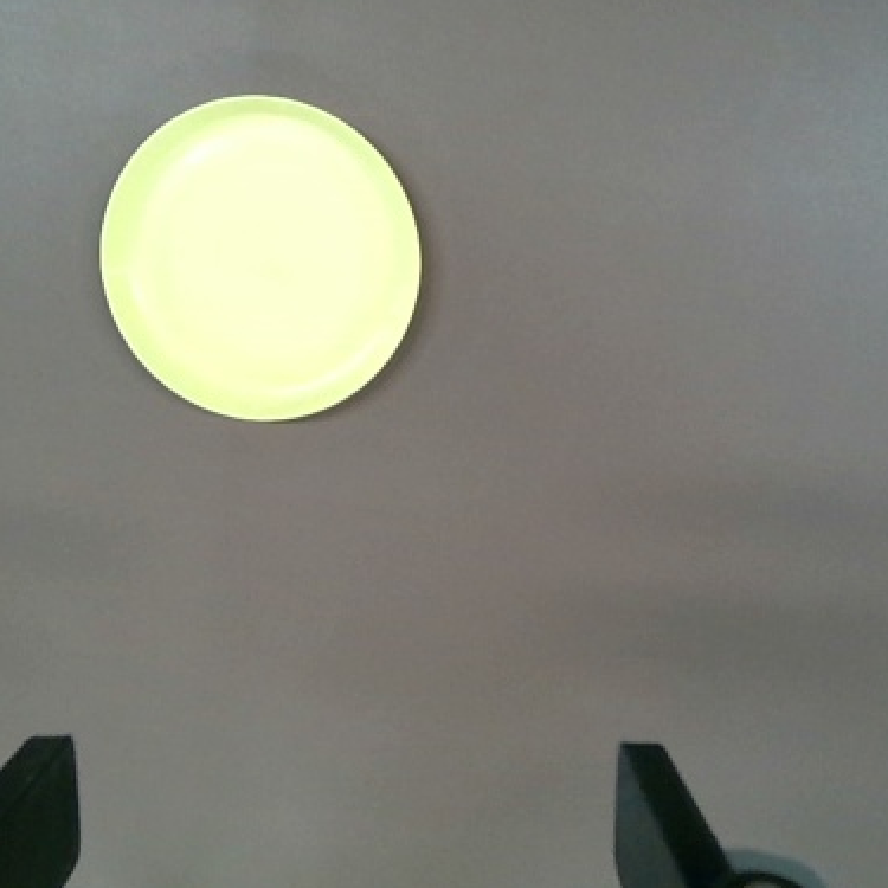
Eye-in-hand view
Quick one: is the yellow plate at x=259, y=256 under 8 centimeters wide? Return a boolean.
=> false
